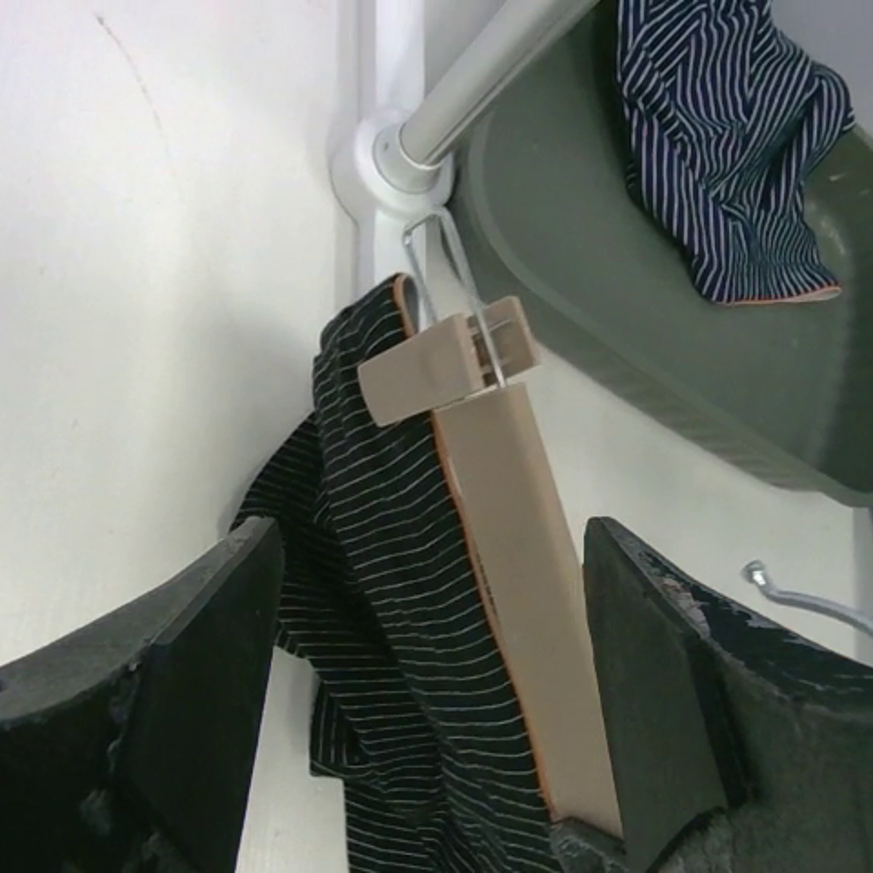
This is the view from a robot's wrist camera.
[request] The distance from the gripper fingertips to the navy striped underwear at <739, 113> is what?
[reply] 44.3 cm
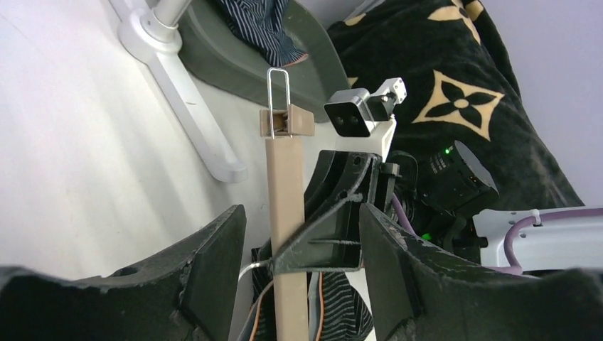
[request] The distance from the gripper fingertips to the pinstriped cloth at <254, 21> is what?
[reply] 42.8 cm
